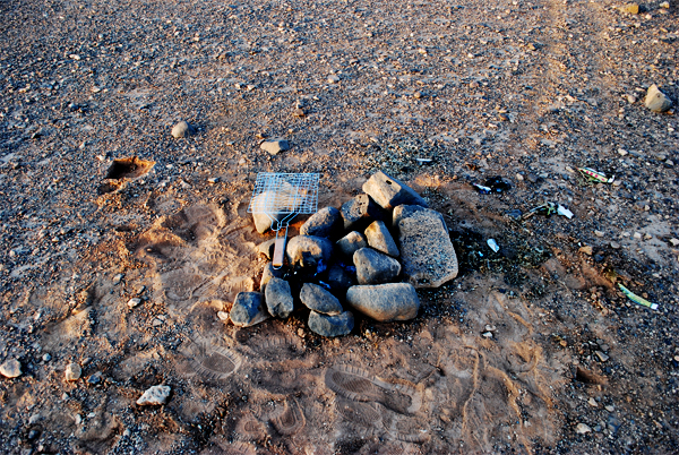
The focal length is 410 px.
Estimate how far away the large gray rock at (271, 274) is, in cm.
349.8
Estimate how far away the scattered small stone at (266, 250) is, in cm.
378.1
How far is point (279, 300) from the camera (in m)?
3.281
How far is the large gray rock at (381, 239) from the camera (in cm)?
361.9
